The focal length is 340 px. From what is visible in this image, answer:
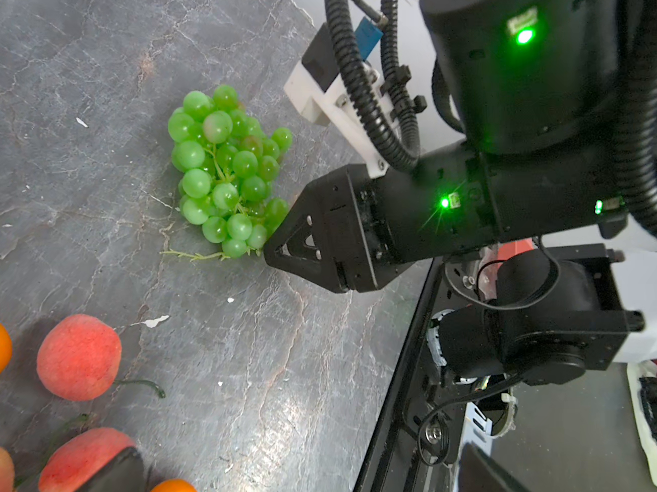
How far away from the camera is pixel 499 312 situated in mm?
291

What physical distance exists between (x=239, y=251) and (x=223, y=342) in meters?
0.063

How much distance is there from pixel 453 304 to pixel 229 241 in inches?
10.28

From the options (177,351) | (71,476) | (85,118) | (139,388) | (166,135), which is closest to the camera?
(71,476)

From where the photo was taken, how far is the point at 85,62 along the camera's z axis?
0.262m

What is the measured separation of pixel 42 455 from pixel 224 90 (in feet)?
0.805

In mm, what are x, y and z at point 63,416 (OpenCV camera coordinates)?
(-148, 89, 172)

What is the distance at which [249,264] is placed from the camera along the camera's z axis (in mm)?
274

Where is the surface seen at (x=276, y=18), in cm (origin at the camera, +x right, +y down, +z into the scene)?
(-6.6, -26.1, 43.0)

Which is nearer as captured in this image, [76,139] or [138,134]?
[76,139]

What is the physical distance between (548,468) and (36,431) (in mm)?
471

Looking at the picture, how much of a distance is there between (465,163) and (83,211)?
237 mm

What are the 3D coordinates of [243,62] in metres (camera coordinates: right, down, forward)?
(-0.092, -0.183, 0.367)

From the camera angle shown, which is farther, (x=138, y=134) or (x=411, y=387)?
(x=411, y=387)

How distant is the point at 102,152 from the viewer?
0.792 ft

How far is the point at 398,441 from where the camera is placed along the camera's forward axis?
284 mm

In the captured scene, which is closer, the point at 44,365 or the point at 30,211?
the point at 44,365

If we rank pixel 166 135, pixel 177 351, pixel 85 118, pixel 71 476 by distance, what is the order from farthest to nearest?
pixel 166 135 > pixel 85 118 > pixel 177 351 > pixel 71 476

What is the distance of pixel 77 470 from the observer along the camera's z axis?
0.141 metres

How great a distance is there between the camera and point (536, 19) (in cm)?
11.0

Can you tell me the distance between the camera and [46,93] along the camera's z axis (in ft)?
0.773

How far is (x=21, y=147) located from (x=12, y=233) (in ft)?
0.196

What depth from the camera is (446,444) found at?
301 millimetres
